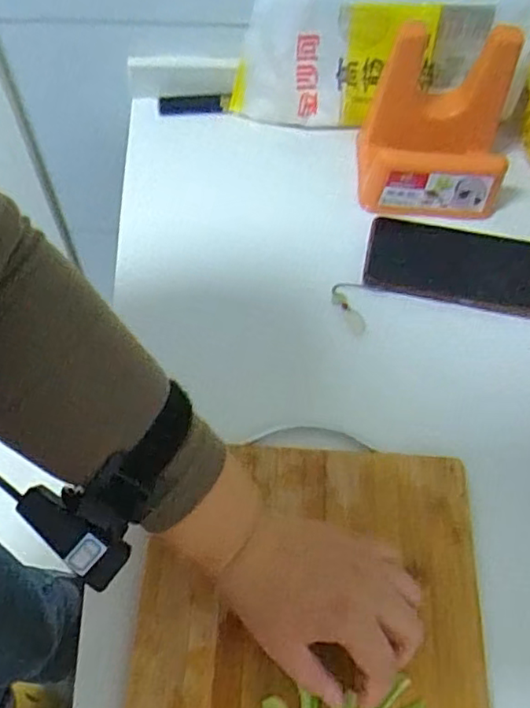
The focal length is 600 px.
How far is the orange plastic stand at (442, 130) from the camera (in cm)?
51.3
